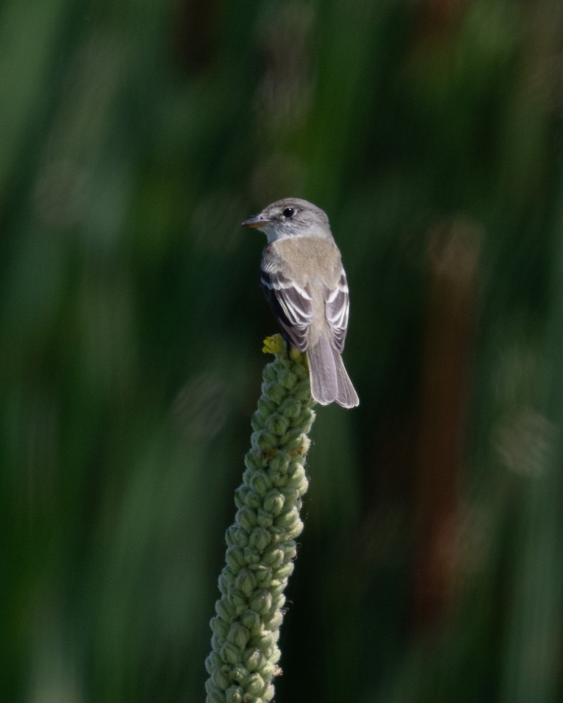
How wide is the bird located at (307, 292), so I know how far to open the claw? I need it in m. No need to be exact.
approx. 0.05 m
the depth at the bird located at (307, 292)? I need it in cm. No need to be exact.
approx. 85 cm
